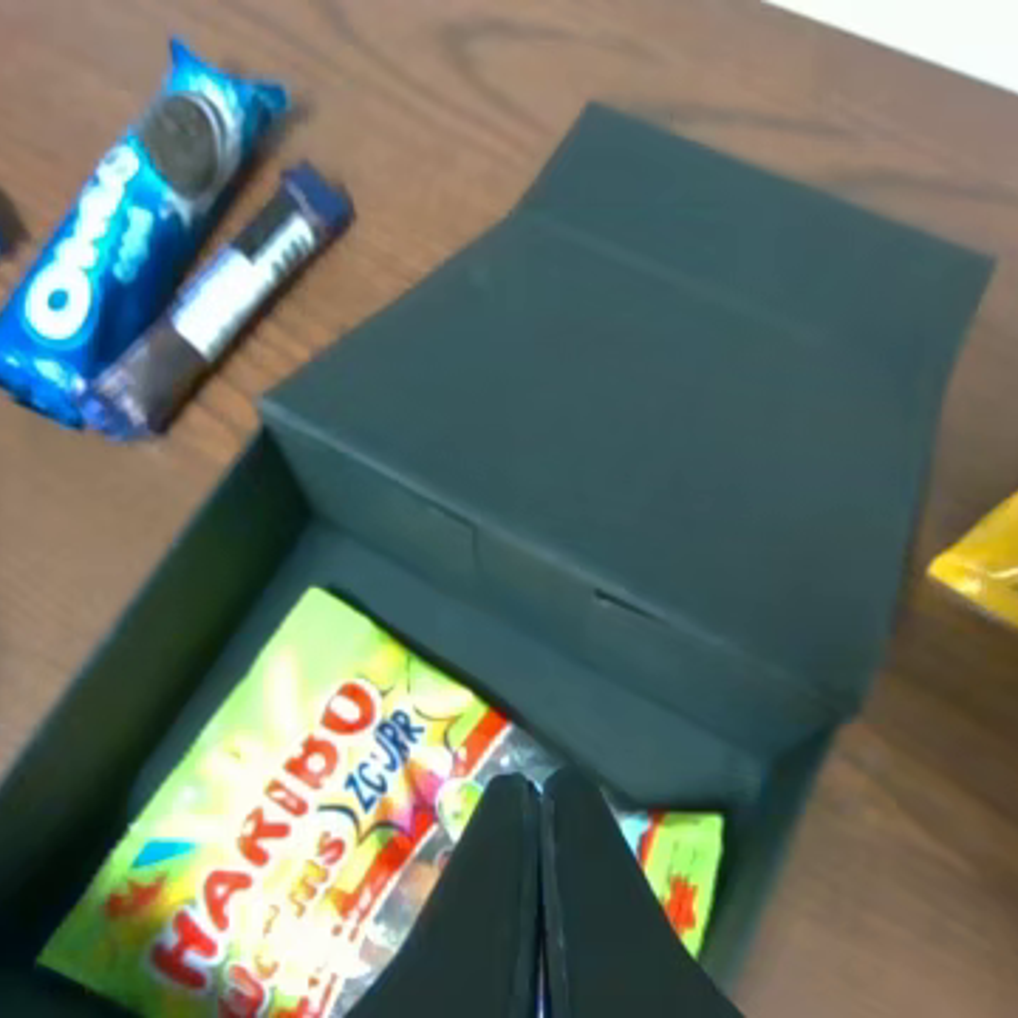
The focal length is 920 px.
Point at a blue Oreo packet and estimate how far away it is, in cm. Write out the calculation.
Location: (103, 278)
Edges: (14, 396), (235, 78)
Apparent span = sqrt((235 - 14)^2 + (396 - 78)^2) = 387 px
Physical span: about 16.5 cm
Depth = focal length * physical span / apparent span = 920 * 16.5 / 387 = 39.2 cm
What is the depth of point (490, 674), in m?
0.332
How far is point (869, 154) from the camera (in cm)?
42.7
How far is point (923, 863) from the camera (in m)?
0.308
